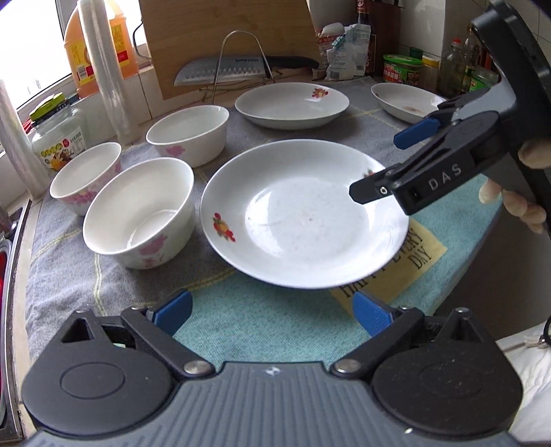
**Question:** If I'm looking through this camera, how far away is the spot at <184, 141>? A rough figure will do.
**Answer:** 26 cm

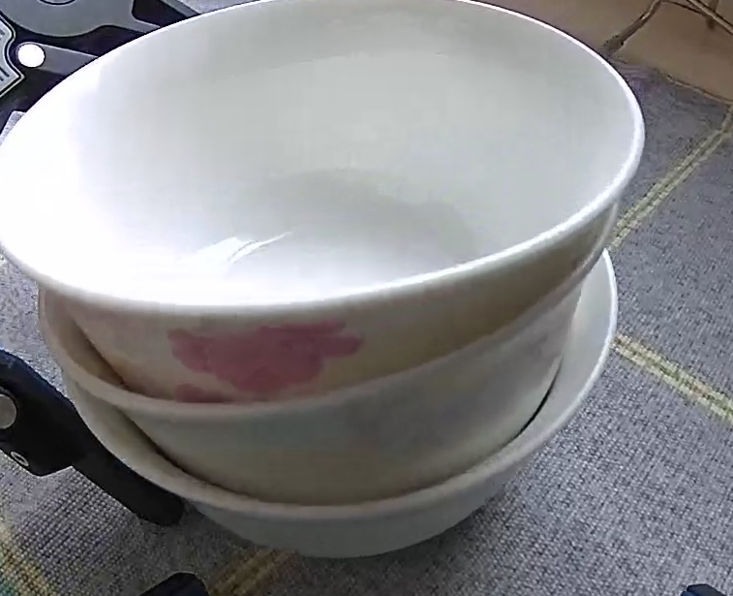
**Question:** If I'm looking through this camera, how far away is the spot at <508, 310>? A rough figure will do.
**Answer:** 9 cm

